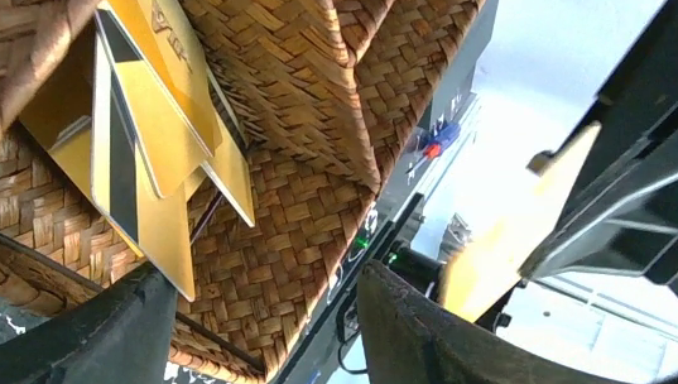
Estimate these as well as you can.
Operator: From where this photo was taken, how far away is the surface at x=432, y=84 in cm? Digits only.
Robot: 28.9
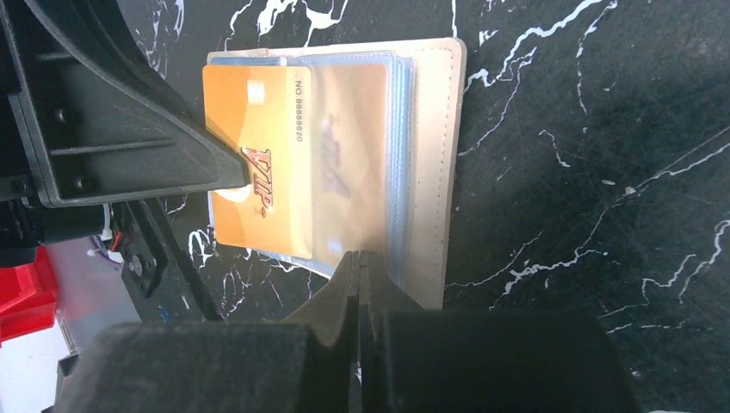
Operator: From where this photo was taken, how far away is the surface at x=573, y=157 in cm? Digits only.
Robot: 10.6
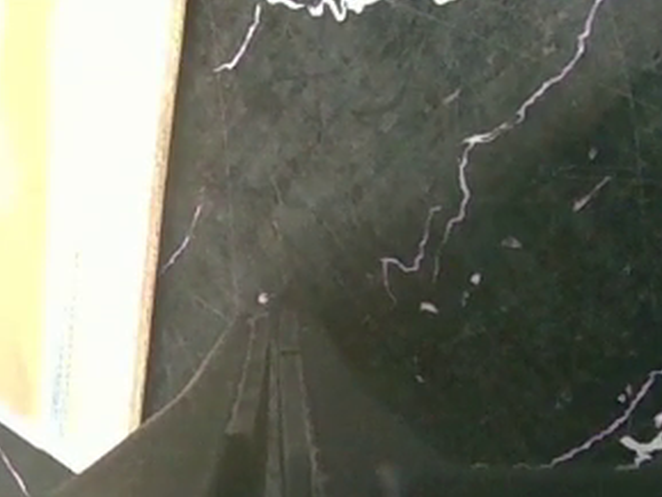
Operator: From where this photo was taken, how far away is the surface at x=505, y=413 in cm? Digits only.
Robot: 13.8
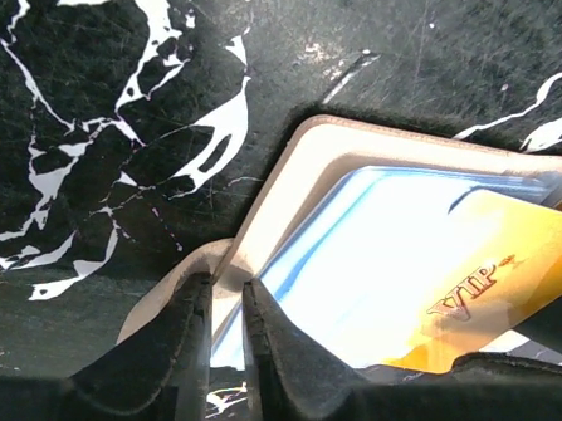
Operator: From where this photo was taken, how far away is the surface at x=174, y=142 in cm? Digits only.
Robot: 10.7
